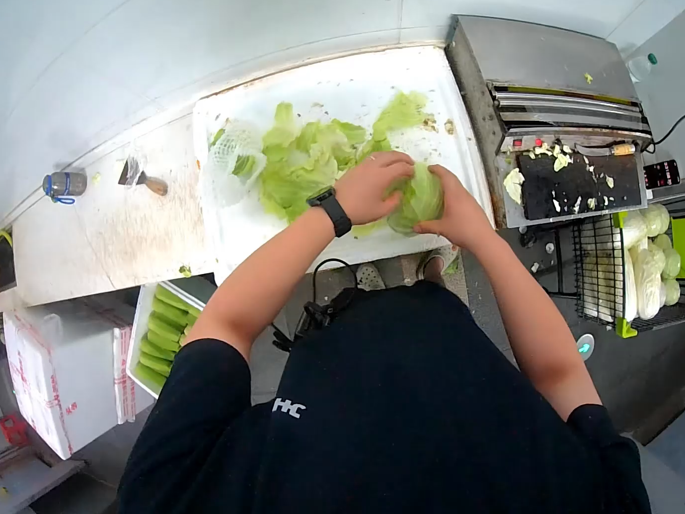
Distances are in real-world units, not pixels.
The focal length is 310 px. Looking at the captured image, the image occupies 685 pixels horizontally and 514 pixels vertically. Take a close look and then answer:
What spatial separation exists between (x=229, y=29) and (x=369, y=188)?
55.8 cm

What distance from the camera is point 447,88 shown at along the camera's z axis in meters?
0.56

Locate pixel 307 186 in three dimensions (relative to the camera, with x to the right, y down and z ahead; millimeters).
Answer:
(-68, -137, 580)

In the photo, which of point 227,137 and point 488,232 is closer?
point 488,232

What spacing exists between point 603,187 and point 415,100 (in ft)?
1.55

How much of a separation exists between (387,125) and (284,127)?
0.711 feet

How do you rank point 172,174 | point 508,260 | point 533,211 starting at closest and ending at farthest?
point 508,260 → point 533,211 → point 172,174

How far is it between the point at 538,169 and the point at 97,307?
164.3cm

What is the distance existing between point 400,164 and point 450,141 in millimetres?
249

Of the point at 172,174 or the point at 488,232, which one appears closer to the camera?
the point at 488,232

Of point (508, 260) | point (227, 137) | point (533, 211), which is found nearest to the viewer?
point (508, 260)

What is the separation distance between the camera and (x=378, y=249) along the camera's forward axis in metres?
0.59

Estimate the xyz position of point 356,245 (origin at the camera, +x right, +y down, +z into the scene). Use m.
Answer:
(0.027, -0.023, 0.602)

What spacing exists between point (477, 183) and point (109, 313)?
1.52 metres

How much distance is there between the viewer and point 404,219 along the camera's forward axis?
0.49 meters

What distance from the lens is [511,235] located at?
1.38 m

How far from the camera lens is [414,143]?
594mm

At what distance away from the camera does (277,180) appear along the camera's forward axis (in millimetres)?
586

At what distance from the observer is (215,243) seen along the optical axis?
0.64m

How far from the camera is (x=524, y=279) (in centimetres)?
34.5

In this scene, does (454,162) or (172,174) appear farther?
(172,174)

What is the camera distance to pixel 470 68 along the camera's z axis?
47.3cm

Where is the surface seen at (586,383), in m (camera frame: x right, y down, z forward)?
(0.288, 0.148, 0.247)
